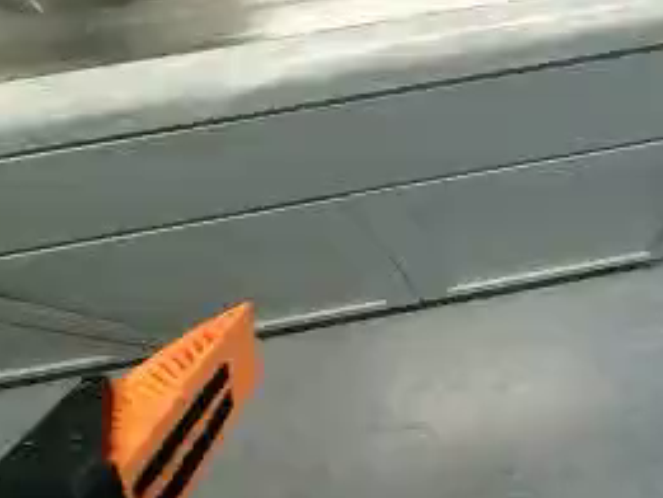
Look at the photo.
**Question:** What's the depth of point x=544, y=1 in this frame?
**Answer:** 0.327m

**Question:** What's the camera's distance to point x=148, y=372?
**Answer:** 0.161m

**Question:** How far does the camera sit from point x=636, y=473?
**Answer:** 1.020m

**Question:** Give me the depth of point x=171, y=138.
**Answer:** 0.415m

**Question:** depth from camera for point x=560, y=390
**Answer:** 1.089m

**Question:** I'd like the distance from the camera to point x=430, y=110.
**Answer:** 0.404m

**Question:** Point x=649, y=438 — depth?
**Answer:** 1.027m

**Question:** what is distance between point x=544, y=1 and point x=560, y=390
**Answer:** 0.913m

